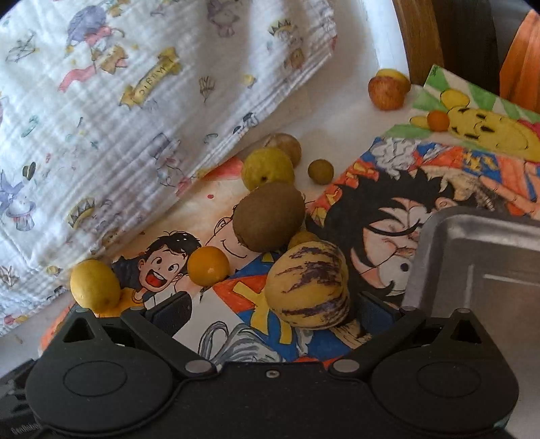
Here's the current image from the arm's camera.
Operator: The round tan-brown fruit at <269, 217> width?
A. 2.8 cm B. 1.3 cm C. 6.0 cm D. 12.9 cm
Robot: C
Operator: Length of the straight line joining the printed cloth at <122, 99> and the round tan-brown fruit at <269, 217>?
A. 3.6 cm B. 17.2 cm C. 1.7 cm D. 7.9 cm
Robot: B
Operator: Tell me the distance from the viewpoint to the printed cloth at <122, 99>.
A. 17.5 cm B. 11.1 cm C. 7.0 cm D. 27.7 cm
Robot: A
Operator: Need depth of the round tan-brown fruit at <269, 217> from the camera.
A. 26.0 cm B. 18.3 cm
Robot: B
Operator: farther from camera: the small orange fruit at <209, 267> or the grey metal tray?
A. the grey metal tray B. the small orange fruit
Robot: B
